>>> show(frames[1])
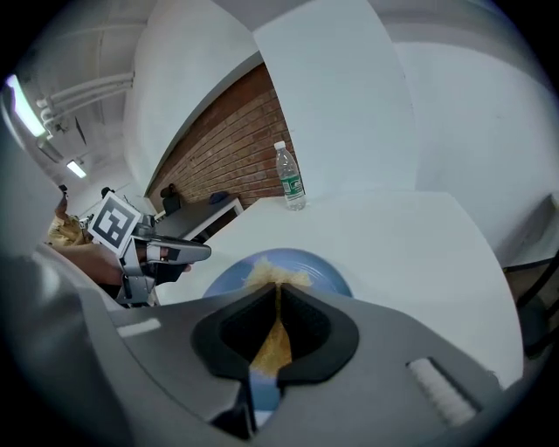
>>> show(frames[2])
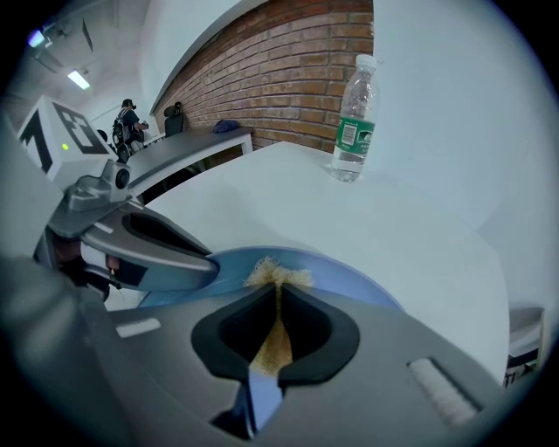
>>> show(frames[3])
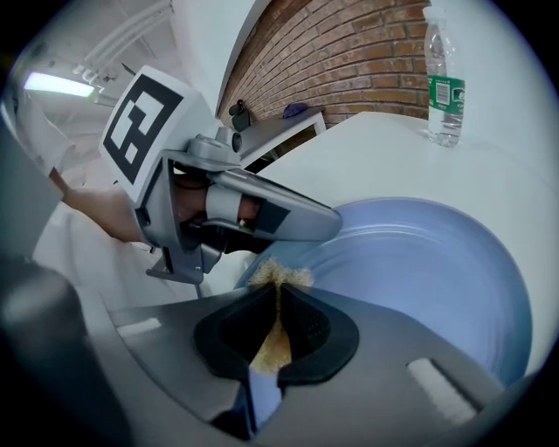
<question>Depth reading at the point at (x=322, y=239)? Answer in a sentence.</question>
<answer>That's 0.117 m.</answer>
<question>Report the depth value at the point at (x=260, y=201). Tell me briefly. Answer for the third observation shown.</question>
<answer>Roughly 0.095 m from the viewpoint.</answer>
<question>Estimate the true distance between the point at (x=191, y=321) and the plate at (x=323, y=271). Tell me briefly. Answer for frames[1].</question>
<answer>Somewhere around 0.196 m.</answer>
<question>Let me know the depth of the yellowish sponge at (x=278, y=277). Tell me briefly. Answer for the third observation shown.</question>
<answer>Maybe 0.100 m.</answer>
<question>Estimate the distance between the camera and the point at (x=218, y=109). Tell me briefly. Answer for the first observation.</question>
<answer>0.675 m or so.</answer>
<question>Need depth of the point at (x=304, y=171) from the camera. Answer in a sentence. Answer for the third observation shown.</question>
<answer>The camera is 0.238 m from the point at (x=304, y=171).</answer>
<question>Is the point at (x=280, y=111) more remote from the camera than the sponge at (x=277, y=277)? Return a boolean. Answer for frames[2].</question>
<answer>true</answer>
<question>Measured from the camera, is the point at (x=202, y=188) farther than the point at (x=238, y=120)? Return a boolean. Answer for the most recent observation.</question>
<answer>false</answer>
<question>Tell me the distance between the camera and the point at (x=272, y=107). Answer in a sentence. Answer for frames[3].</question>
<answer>It's roughly 1.019 m from the lens.</answer>
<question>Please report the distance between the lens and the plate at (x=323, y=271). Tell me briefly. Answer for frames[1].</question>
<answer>0.200 m.</answer>
